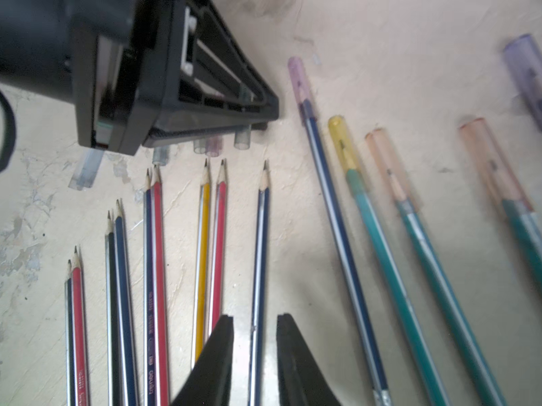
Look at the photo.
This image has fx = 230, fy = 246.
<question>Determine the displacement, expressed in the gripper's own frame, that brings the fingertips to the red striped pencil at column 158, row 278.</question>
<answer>6.9 centimetres left, 2.9 centimetres down, 5.8 centimetres forward</answer>
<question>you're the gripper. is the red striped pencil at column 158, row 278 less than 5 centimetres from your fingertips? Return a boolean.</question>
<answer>False</answer>
